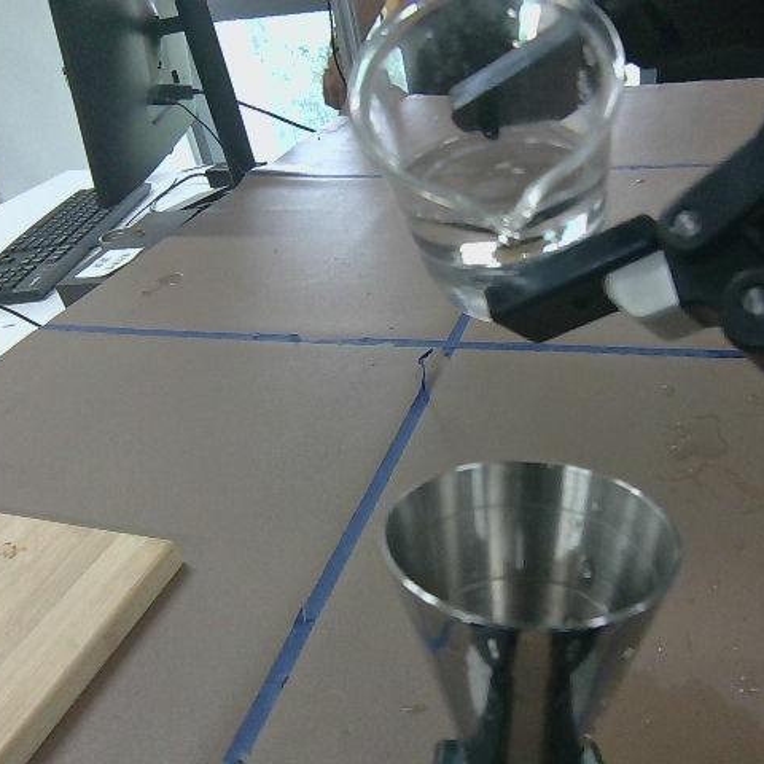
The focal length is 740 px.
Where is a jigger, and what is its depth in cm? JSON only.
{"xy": [535, 569], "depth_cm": 16.2}
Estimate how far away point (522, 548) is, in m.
0.16
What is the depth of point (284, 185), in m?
0.97
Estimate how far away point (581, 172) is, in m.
0.14
